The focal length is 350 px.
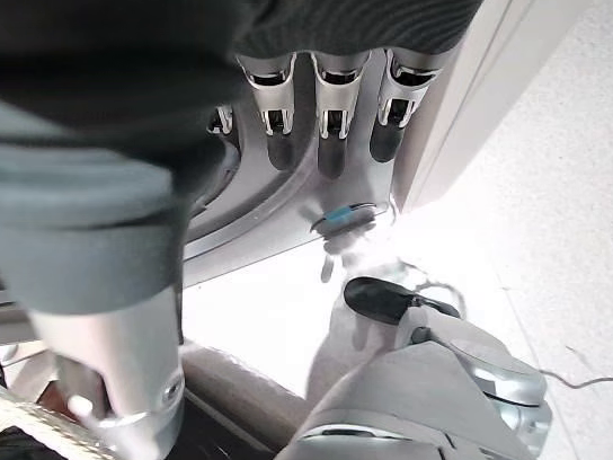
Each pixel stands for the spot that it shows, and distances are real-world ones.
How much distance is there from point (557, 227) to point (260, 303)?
502 mm

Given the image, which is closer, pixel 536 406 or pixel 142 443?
pixel 142 443

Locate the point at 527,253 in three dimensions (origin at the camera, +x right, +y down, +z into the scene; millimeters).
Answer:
(354, 39, 593)

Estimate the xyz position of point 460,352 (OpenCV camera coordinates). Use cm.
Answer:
(11.8, 9.4, 27.5)

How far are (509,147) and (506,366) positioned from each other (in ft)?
1.57

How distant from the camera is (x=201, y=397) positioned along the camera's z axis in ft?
1.97

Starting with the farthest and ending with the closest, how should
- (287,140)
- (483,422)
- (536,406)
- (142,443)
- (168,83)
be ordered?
1. (536,406)
2. (287,140)
3. (483,422)
4. (142,443)
5. (168,83)

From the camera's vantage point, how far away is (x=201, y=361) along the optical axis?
616mm

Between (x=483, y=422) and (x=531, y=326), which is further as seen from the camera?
(x=531, y=326)

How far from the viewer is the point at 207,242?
12.82 inches

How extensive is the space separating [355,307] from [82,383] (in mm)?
544

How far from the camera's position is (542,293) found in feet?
1.90

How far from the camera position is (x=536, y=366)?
555 mm

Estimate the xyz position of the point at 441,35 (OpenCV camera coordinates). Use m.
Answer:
(0.029, -0.042, 0.083)

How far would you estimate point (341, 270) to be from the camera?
0.63m

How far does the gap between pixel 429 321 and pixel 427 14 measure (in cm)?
38.6

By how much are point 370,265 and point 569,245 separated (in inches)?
12.19

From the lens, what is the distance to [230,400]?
0.59 metres

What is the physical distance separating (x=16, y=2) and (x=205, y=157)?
1.22 inches

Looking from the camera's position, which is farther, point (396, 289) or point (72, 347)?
point (396, 289)

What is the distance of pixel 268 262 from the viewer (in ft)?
2.10

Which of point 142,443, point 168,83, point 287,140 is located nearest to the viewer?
point 168,83

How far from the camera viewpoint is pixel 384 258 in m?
0.62
